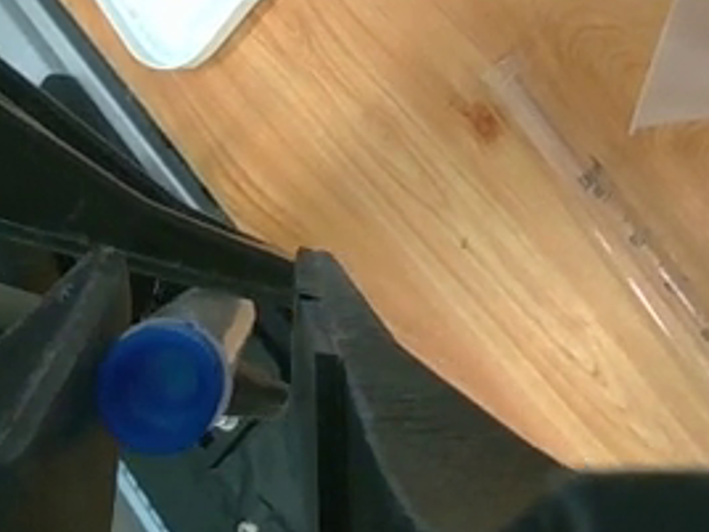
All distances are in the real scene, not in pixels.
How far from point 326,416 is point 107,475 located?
0.043 meters

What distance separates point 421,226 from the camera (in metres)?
0.457

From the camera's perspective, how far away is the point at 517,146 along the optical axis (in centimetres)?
43.3

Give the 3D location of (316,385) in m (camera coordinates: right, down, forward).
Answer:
(-0.003, 0.010, 0.100)

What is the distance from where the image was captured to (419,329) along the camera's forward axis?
462 mm

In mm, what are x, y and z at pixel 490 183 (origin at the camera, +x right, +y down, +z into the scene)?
(51, -32, 439)

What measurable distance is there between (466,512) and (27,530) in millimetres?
53

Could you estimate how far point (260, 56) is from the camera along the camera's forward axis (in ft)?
1.619

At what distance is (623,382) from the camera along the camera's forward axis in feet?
1.373

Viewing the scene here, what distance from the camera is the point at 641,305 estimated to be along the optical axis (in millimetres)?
413

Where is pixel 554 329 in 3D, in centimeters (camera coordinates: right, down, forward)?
(7.2, 2.2, 43.0)

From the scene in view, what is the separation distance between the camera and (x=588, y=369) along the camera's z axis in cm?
42.5

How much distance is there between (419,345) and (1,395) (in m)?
0.374

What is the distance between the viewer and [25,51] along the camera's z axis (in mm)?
569

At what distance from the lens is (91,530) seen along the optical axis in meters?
0.117
